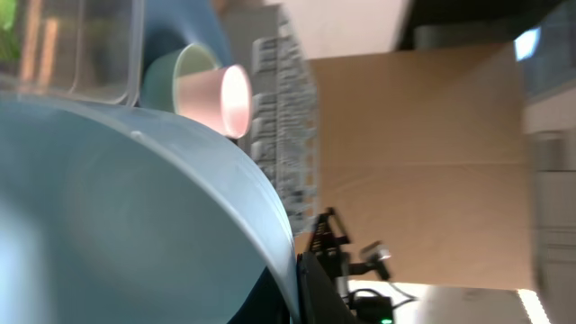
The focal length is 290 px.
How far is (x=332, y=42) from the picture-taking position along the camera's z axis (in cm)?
97.0

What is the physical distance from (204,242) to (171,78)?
0.201m

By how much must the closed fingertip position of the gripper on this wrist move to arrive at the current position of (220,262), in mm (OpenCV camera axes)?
(-31, 12, 39)

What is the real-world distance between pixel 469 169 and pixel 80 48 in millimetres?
1062

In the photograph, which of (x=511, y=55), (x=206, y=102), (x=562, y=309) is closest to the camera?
(x=206, y=102)

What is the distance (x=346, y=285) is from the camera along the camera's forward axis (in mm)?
474

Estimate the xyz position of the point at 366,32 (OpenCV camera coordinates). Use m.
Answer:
(0.240, -0.408, 0.912)

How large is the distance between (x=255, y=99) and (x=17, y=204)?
15.57 inches

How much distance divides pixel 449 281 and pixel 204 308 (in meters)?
1.044

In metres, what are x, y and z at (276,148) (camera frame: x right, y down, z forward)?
(-0.022, -0.024, 0.479)

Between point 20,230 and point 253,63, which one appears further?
point 253,63

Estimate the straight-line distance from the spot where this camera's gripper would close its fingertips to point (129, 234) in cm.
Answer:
8.4

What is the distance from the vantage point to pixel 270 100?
1.585ft

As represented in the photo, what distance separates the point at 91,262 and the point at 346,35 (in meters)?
0.952

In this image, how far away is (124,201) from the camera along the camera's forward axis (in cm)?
12.9

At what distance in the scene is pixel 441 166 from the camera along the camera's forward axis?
984 mm

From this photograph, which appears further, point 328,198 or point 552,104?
point 552,104

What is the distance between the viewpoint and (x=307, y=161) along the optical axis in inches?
36.98

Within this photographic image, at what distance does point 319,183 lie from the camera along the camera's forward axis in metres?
1.078

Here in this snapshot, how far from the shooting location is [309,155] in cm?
94.4

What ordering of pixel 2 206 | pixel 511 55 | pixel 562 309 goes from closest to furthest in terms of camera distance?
pixel 2 206
pixel 511 55
pixel 562 309

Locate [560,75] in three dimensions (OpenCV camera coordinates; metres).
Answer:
(1.875, -0.609, 2.010)

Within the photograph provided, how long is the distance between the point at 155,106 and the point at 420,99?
0.947 m

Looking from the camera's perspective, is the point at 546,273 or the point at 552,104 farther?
the point at 546,273

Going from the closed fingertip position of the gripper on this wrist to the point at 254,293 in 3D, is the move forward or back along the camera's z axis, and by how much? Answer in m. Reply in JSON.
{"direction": "back", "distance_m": 0.030}

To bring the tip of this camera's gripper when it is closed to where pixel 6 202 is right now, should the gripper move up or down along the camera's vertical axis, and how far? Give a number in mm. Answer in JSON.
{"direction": "up", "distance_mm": 18}

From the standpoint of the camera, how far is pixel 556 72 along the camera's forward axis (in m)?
2.025
